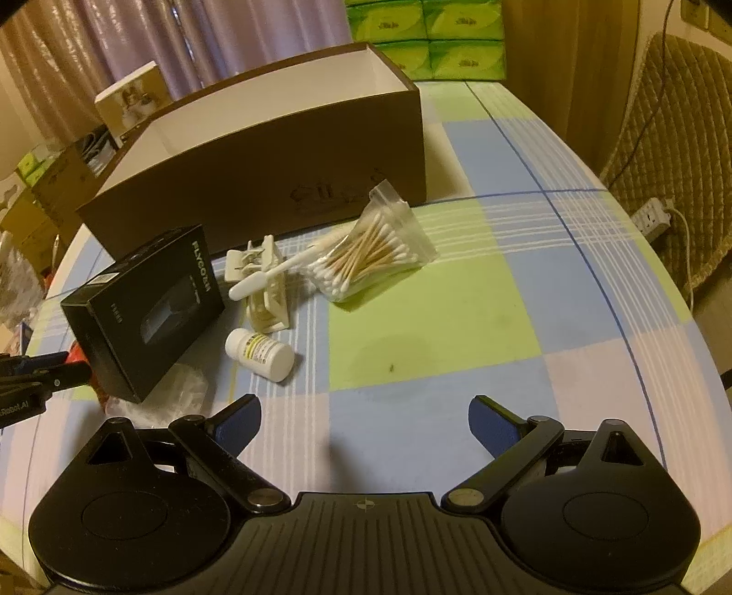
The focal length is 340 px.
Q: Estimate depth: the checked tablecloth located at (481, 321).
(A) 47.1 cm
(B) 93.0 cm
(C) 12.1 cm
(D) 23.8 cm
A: (D)
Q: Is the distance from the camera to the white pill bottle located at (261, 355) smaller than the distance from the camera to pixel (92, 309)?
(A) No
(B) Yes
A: (A)
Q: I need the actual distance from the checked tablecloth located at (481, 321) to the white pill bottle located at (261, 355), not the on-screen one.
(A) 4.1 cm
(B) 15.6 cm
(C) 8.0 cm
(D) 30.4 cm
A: (B)
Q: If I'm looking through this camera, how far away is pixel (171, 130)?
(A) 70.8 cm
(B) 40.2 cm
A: (B)
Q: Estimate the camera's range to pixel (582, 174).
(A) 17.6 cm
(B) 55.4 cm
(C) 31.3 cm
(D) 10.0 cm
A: (C)
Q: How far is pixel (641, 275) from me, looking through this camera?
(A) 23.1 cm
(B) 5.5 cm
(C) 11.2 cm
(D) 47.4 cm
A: (A)
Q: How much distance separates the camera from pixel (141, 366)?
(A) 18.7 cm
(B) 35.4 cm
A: (A)
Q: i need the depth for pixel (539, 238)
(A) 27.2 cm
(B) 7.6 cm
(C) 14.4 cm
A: (A)
